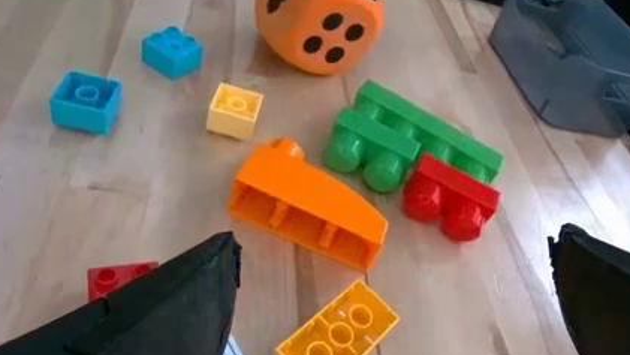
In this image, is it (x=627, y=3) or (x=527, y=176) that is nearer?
(x=527, y=176)

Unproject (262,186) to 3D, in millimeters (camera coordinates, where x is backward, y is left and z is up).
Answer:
(-286, 29, -5)

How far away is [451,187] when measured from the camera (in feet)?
1.093

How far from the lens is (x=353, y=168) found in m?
0.350

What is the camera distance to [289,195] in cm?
28.8

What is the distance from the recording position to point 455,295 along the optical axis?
310 mm

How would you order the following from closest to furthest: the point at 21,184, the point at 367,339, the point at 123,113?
the point at 367,339
the point at 21,184
the point at 123,113

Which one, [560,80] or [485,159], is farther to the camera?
[560,80]

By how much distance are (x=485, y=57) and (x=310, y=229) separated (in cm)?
36.9

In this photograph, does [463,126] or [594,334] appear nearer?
[594,334]

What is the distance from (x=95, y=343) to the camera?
0.064 m

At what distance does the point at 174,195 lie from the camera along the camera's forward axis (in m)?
0.307

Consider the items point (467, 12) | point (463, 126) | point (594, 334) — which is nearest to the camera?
point (594, 334)

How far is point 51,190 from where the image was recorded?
11.31 inches

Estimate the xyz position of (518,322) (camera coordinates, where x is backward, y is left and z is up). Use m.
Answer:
(-0.307, -0.133, -0.095)

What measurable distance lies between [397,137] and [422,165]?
0.097 ft

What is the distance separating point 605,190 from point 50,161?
45.4 cm

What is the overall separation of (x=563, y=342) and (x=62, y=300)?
295mm

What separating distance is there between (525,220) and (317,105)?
7.63 inches

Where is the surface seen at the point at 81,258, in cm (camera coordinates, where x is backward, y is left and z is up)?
(-26.4, 12.0, -4.2)

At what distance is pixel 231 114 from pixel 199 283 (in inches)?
10.31

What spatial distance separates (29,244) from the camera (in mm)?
262

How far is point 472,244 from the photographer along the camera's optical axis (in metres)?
0.345
